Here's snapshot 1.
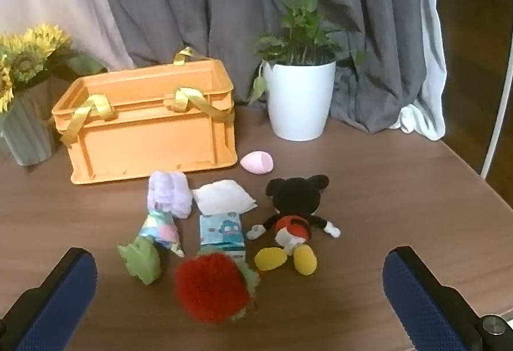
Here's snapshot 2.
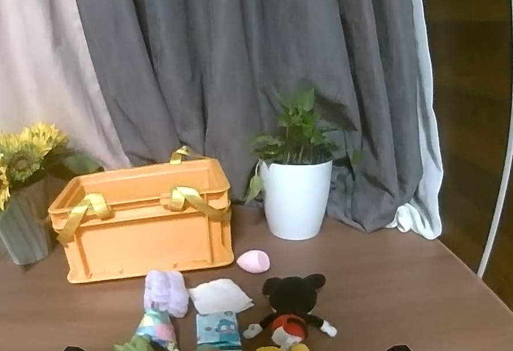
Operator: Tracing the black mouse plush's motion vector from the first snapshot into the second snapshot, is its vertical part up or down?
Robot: down
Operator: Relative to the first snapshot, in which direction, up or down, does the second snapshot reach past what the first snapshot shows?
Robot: up
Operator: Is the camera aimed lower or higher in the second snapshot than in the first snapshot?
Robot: higher
